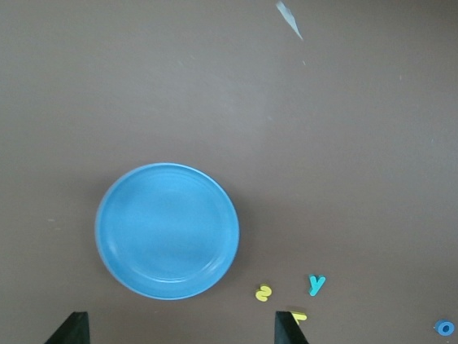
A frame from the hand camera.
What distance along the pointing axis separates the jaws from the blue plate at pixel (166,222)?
In the gripper's forward direction, the gap from the tips to the blue plate at pixel (166,222) measures 291 mm.

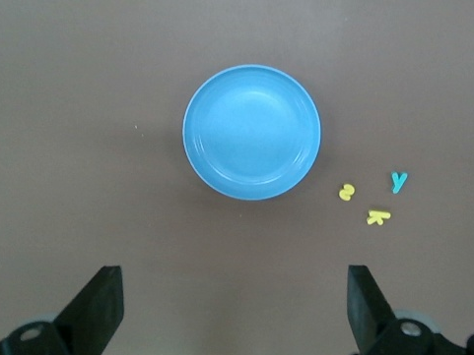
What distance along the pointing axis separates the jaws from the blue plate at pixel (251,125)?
In the gripper's forward direction, the gap from the tips to the blue plate at pixel (251,125) measures 406 mm.

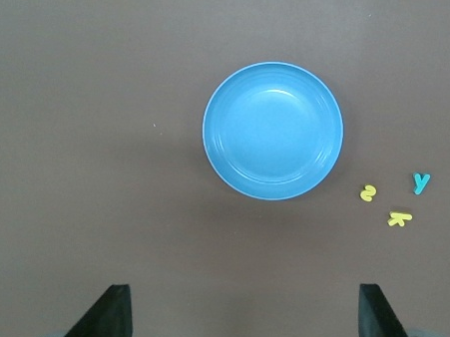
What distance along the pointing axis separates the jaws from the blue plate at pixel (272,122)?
In the gripper's forward direction, the gap from the tips to the blue plate at pixel (272,122) measures 405 mm.

